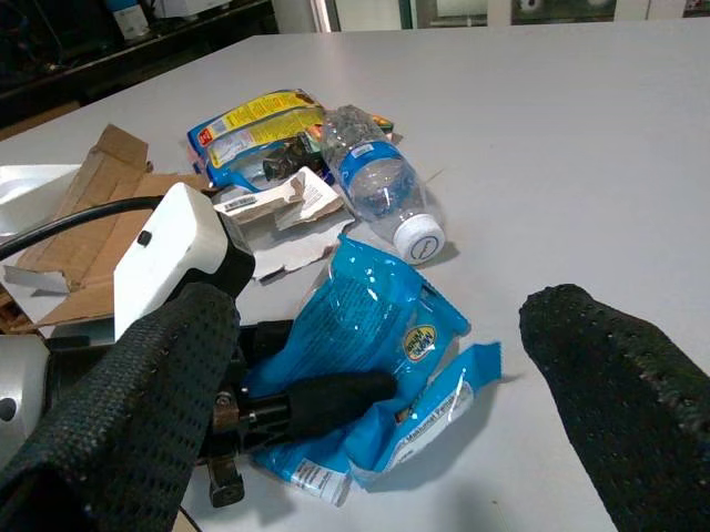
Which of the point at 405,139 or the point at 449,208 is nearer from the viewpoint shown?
the point at 449,208

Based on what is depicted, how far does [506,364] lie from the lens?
214mm

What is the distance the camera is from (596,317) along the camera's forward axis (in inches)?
3.13

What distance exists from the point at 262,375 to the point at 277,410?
0.021 m

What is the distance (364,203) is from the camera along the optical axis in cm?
31.0

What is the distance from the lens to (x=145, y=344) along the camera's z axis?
70 millimetres

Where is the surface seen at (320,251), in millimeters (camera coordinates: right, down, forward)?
(-25, -9, 316)

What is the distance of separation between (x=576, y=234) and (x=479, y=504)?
17.7cm

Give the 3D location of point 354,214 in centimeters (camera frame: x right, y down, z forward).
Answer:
(-0.1, -3.7, 34.3)

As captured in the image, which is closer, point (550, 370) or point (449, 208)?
point (550, 370)

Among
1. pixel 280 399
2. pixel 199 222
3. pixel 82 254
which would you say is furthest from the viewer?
pixel 82 254

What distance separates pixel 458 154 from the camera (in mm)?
388

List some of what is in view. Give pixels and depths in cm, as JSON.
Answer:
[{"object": "blue snack wrapper", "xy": [366, 345], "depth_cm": 20.3}]

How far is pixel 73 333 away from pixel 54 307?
0.148 ft

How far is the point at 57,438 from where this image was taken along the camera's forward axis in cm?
5.6

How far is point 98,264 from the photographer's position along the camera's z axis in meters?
0.357

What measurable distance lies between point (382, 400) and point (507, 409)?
5.4 centimetres

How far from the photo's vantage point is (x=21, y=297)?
0.349 metres
